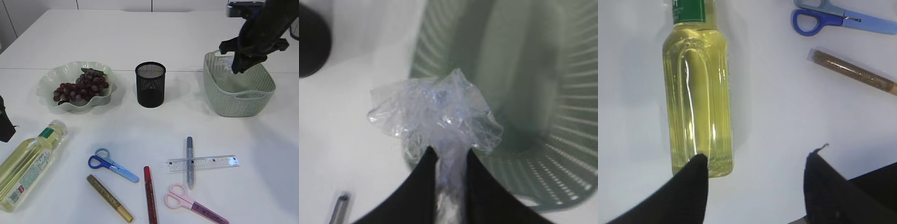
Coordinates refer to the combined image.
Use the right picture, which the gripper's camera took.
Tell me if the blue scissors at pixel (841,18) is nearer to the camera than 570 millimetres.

yes

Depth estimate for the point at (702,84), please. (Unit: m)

0.238 metres

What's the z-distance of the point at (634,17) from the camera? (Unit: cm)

27.8 centimetres

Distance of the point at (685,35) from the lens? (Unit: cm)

23.1 centimetres

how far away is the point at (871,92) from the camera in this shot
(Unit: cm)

30.6 centimetres

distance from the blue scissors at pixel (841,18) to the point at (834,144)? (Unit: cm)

14.6 centimetres

